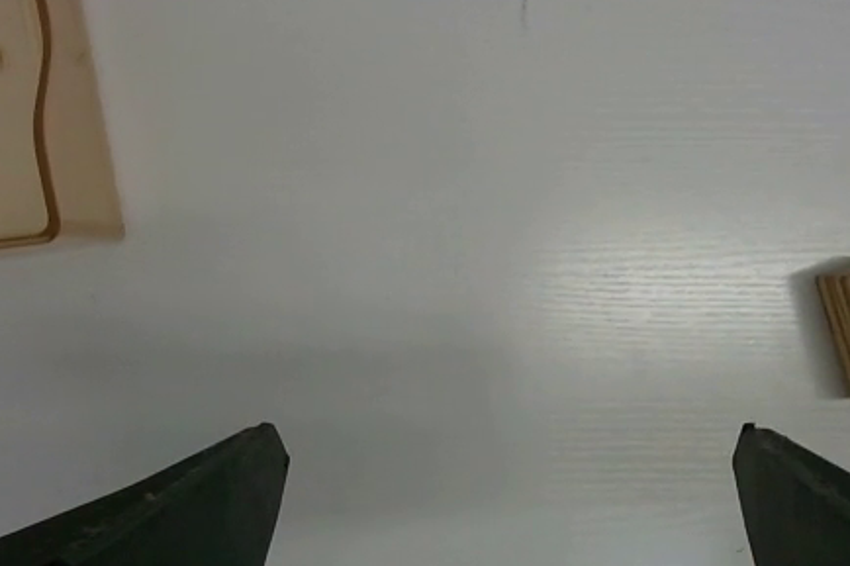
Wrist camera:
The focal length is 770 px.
The pale tray seen at (83, 53) — how far ahead of the fingertips along the approach axis in m? Digits only.
=> 0.199
The gripper must shift which way to line up with the pale tray seen at (83, 53), left or right?
=> left
